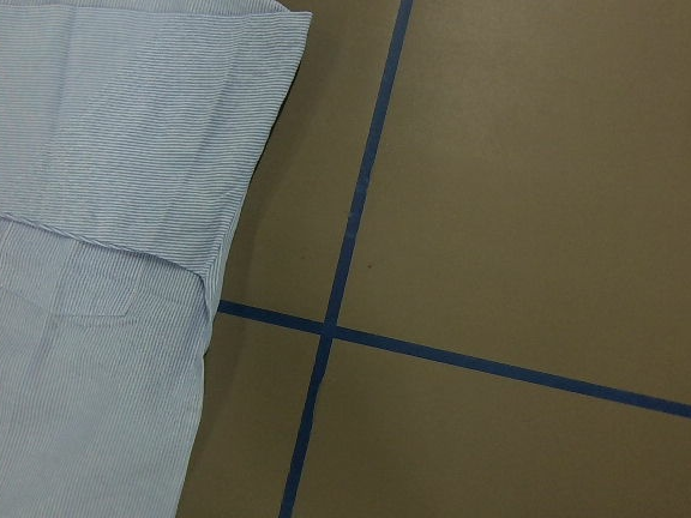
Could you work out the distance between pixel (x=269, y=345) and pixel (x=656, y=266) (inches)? 12.5 in.
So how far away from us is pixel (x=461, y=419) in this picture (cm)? 43.8 cm.
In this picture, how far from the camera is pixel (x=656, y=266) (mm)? 443 mm.
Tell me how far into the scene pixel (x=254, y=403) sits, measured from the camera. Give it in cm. 43.9 cm.
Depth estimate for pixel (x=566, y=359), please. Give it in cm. 43.9 cm.
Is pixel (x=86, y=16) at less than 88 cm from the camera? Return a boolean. True
